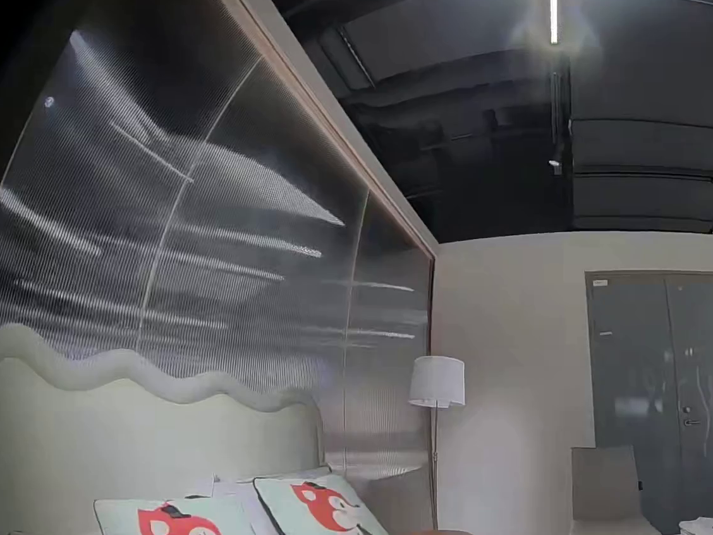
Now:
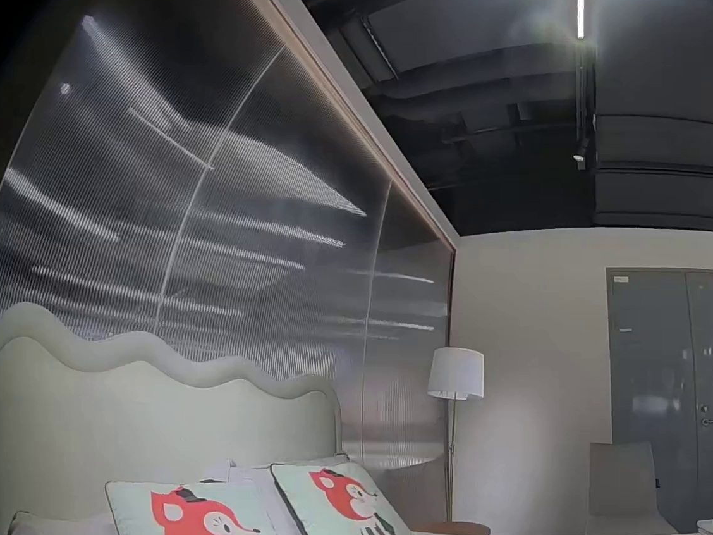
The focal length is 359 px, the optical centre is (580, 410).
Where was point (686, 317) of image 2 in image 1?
[665, 318]
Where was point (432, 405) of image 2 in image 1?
[415, 414]
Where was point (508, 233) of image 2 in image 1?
[487, 239]
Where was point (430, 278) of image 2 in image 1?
[410, 286]
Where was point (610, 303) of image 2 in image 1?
[590, 307]
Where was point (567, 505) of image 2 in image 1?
[552, 510]
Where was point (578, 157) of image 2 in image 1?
[554, 162]
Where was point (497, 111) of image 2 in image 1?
[475, 117]
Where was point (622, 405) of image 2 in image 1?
[604, 408]
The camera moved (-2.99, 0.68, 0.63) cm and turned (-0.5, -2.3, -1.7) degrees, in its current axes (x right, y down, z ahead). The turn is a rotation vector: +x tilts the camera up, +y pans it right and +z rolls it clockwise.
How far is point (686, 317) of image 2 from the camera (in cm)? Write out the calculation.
Same point in image 1: (665, 318)
Lens distortion: small
With the camera's turn undone = (665, 318) rotated by (0.5, 2.3, 1.7) degrees = (683, 316)
Shift in x = 683 - 686 = -3 px, too small to triangulate
Depth by eye ≈ 296.7 cm
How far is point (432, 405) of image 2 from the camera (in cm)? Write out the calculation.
Same point in image 1: (415, 414)
Lens distortion: too large to triangulate
Depth by eye ≈ 259.6 cm
